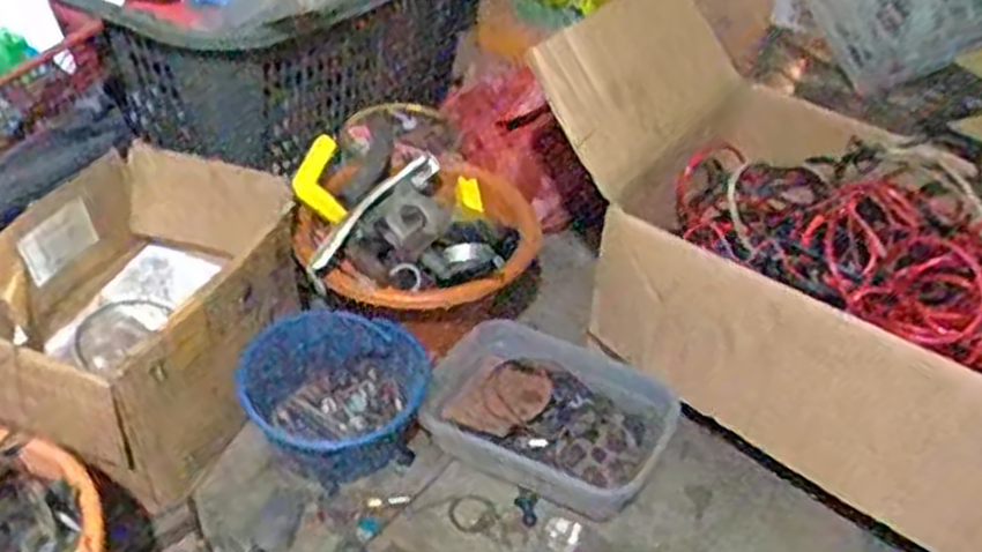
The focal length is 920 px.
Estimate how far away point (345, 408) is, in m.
0.899
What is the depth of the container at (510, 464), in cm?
95.8
